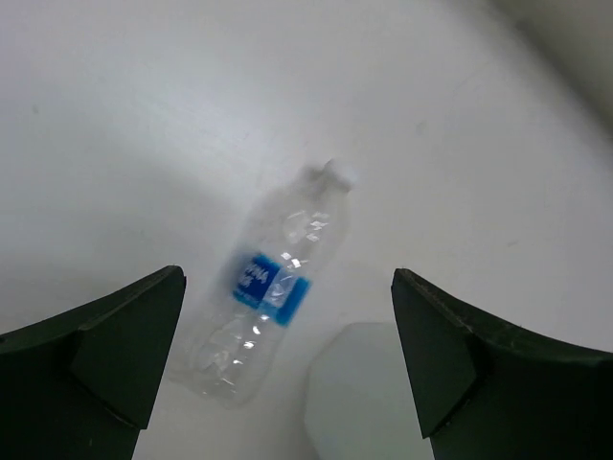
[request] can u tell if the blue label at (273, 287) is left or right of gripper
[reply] My answer: left.
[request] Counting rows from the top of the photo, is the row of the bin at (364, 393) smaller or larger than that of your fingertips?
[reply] The row number is larger for the bin at (364, 393).
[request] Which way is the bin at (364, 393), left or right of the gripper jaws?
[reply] Hmm, right.
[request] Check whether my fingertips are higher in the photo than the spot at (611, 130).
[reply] No.
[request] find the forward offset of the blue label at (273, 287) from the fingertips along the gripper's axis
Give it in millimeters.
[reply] Roughly 76 millimeters.
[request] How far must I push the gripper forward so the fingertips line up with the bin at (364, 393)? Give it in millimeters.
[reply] Approximately 44 millimeters.
